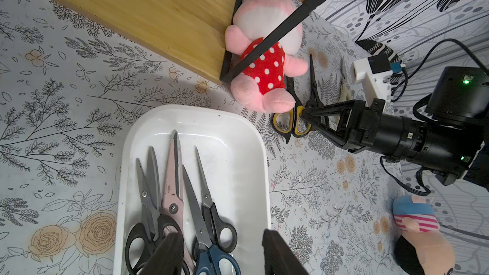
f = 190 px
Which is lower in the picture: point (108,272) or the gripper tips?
point (108,272)
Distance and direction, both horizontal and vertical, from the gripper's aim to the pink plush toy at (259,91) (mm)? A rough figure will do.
right 56 millimeters and up 11 millimeters
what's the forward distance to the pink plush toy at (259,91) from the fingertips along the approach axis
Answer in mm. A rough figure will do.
206 millimeters
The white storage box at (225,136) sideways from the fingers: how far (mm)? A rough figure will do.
right 7 millimeters
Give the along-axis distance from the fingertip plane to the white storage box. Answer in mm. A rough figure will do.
179 millimeters
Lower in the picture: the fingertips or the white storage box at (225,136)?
the fingertips
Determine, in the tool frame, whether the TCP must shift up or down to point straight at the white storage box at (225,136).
down
